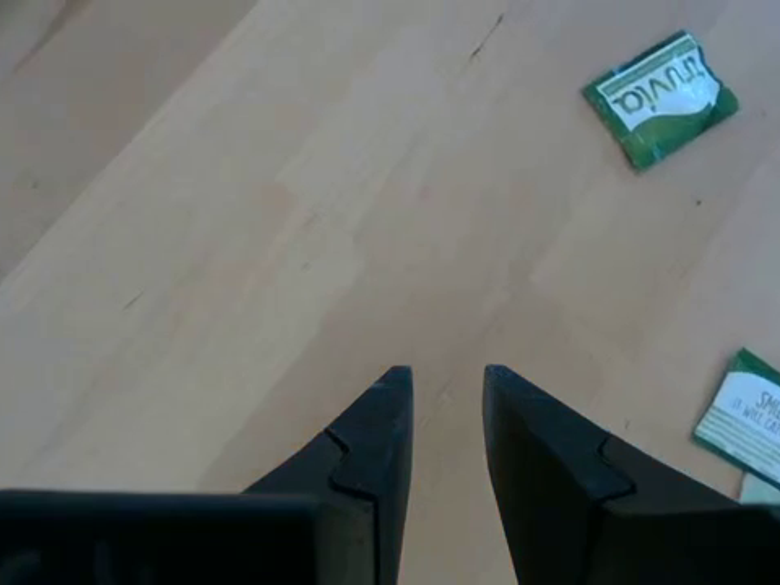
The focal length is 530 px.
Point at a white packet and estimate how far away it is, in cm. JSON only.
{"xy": [772, 426], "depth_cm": 18.8}
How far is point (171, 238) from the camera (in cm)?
18.0
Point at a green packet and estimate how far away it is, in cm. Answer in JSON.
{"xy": [658, 99], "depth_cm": 20.0}
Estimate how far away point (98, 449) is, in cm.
17.0
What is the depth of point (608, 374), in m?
0.188
